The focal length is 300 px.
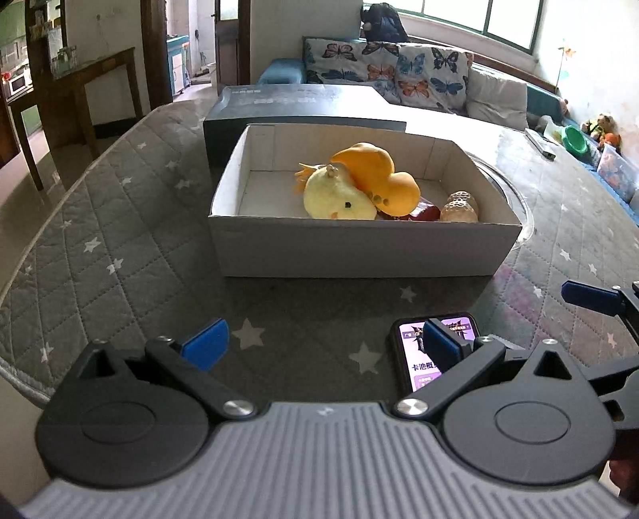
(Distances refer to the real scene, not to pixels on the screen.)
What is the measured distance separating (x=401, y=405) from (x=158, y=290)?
0.246 m

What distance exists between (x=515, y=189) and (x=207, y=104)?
26.24 inches

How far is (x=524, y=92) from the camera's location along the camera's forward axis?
5.627 ft

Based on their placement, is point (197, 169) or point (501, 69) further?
point (501, 69)

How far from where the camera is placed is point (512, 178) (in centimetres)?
45.6

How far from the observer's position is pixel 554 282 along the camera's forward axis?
0.925 feet

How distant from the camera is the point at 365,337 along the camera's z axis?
0.741 ft

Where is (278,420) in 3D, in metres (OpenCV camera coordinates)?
(-0.010, 0.037, 0.057)

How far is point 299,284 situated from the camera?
259 millimetres

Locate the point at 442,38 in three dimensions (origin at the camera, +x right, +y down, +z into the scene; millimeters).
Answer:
(1082, -1964, 2081)

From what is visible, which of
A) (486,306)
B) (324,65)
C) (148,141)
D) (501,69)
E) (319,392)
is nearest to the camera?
(319,392)

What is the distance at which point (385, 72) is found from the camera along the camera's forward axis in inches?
65.61

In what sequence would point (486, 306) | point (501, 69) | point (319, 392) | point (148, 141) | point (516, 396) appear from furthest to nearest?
point (501, 69) → point (148, 141) → point (486, 306) → point (319, 392) → point (516, 396)

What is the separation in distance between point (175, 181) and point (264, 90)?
0.227 m

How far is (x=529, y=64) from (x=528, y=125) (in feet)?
3.649

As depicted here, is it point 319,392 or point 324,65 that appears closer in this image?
point 319,392

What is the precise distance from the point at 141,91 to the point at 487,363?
2683mm

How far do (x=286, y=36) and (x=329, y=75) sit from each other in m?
0.461

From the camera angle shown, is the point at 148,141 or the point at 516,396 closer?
the point at 516,396

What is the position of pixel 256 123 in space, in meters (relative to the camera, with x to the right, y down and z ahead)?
(-0.085, -0.157, 0.336)

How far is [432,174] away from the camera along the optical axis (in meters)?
0.399

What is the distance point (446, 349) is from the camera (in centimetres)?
10.3

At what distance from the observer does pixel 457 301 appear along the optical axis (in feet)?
0.842
